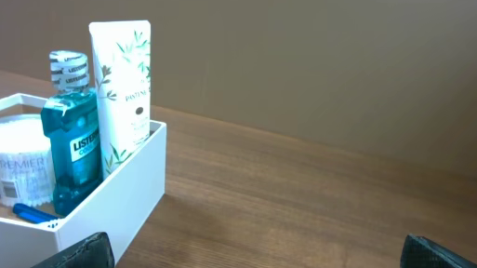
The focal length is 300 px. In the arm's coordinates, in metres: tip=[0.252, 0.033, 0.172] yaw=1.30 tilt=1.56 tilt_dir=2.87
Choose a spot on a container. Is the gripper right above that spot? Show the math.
Container: at (12, 244)
Spot straight below the gripper: below the picture
Error right in the picture ≈ -0.148 m
Error up in the picture ≈ 0.075 m
Picture right, in the arm's axes = (cos(yaw), sin(yaw)) = (cos(1.30), sin(1.30)) = (0.267, 0.964)
Picture up, in the arm's axes = (-sin(yaw), cos(yaw)) = (-0.964, 0.267)
Move = error right · picture right + error up · picture up = -0.148 · (0.267, 0.964) + 0.075 · (-0.964, 0.267) = (-0.112, -0.123) m
Target = tip + move = (0.252, 0.033) + (-0.112, -0.123) = (0.140, -0.090) m
Length of the move = √((-0.112)² + (-0.123)²) = 0.166 m
Lined up (within 0.02 m)? 0.166 ≥ 0.02, so no
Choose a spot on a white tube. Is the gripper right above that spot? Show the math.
White tube: at (120, 36)
Spot straight below the gripper: below the picture
Error right in the picture ≈ -0.137 m
Error up in the picture ≈ 0.214 m
Picture right, in the arm's axes = (cos(yaw), sin(yaw)) = (cos(1.30), sin(1.30)) = (0.267, 0.964)
Picture up, in the arm's axes = (-sin(yaw), cos(yaw)) = (-0.964, 0.267)
Move = error right · picture right + error up · picture up = -0.137 · (0.267, 0.964) + 0.214 · (-0.964, 0.267) = (-0.243, -0.075) m
Target = tip + move = (0.252, 0.033) + (-0.243, -0.075) = (0.009, -0.042) m
Length of the move = √((-0.243)² + (-0.075)²) = 0.254 m
Lined up (within 0.02 m)? 0.254 ≥ 0.02, so no
